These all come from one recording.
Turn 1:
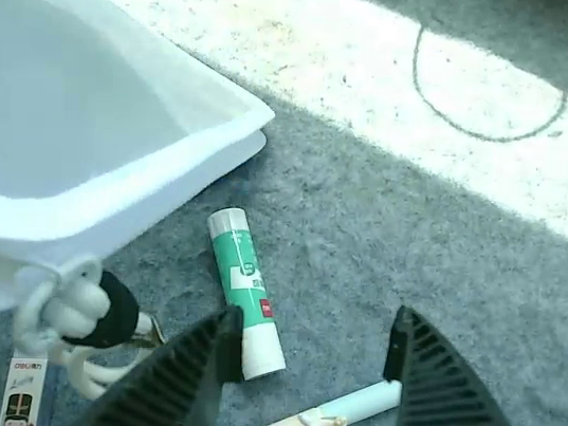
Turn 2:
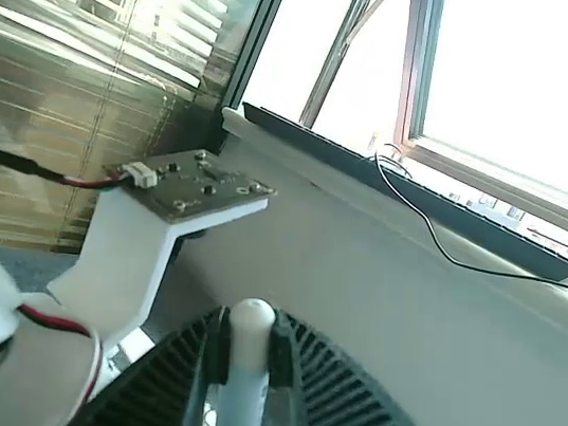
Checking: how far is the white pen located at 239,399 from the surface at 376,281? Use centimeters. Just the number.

44.3

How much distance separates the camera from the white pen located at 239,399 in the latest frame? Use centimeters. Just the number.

12.3

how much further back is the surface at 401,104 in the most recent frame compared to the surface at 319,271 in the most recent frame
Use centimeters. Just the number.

37.0

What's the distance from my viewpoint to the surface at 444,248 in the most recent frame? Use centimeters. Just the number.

45.4

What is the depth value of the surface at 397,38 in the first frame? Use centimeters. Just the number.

30.6

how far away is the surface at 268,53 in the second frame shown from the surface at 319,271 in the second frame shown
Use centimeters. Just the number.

35.2

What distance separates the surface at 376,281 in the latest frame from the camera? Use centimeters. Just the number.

54.9

